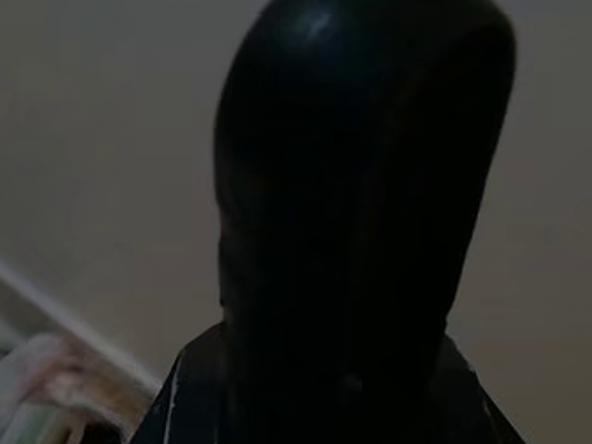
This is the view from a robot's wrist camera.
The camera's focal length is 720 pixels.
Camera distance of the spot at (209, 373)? 8.1 cm
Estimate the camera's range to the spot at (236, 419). 7.0 cm
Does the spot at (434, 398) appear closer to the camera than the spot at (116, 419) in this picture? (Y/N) Y
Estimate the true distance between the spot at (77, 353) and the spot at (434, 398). 61.9 cm
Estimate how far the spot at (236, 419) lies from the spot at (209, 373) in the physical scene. 1.2 cm
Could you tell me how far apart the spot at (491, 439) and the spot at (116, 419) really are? 59.2 cm
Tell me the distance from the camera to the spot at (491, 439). 7.5 cm
